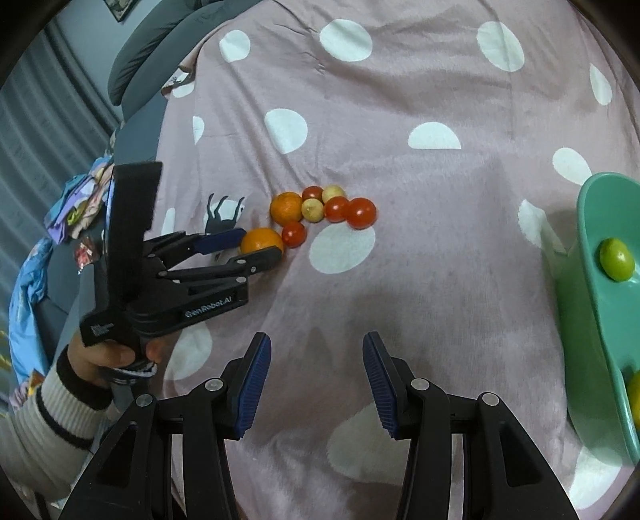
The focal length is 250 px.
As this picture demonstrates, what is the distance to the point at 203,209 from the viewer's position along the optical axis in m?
0.32

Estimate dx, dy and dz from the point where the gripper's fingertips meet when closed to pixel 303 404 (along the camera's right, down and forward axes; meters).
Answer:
(-0.011, 0.052, 0.021)

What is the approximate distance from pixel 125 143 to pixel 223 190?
2.190 ft

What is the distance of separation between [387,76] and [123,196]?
0.996ft

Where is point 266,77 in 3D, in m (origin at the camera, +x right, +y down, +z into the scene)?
(-0.076, -0.288, 0.270)

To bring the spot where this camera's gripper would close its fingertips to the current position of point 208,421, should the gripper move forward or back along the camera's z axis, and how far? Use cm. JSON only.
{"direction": "back", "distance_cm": 7.2}

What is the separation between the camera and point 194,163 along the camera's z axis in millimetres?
352

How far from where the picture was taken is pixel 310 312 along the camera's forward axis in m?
0.20

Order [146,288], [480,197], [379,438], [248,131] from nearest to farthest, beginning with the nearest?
[379,438]
[146,288]
[480,197]
[248,131]

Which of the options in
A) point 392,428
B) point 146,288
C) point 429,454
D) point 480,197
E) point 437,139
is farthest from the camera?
point 437,139

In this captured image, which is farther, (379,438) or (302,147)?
(302,147)

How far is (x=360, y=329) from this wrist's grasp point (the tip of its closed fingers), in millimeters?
57

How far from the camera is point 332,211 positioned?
24.9 cm

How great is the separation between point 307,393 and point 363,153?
26.2cm

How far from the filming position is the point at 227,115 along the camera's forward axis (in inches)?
11.83

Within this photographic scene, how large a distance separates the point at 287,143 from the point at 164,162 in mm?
294

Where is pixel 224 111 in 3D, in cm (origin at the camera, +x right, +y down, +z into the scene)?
(-14.6, -25.1, 30.0)

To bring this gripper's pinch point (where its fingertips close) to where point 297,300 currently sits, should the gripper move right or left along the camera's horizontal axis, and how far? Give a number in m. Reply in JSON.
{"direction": "left", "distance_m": 0.020}

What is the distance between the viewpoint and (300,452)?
4.25 inches

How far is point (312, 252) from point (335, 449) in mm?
184

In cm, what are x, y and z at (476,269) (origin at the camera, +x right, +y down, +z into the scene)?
(11.7, -0.3, 15.6)

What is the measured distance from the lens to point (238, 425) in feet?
0.20

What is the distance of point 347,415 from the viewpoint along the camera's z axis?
0.443 feet

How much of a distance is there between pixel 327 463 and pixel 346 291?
0.14 meters

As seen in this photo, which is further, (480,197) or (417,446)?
(480,197)

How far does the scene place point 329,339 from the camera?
0.18 m

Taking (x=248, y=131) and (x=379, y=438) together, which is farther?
(x=248, y=131)
